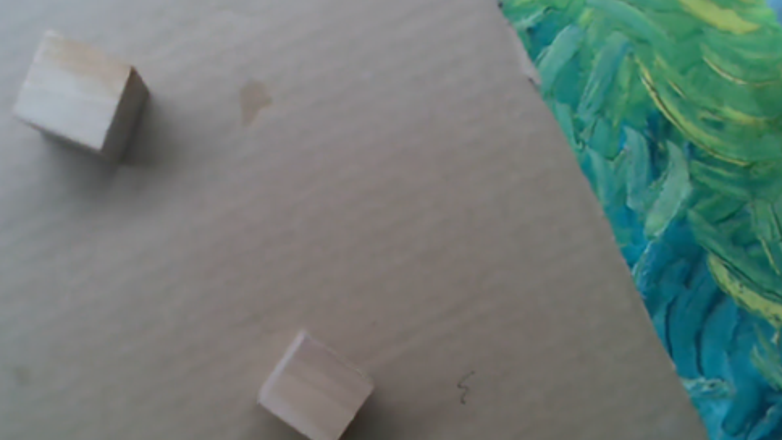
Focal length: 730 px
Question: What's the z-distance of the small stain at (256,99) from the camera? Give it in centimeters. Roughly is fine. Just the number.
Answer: 28

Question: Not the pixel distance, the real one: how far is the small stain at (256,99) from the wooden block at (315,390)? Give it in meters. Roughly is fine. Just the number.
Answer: 0.11

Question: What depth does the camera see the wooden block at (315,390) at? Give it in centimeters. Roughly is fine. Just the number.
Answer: 25

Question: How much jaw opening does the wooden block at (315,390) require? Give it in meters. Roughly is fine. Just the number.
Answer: 0.03

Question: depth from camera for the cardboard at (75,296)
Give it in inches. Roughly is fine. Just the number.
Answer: 11

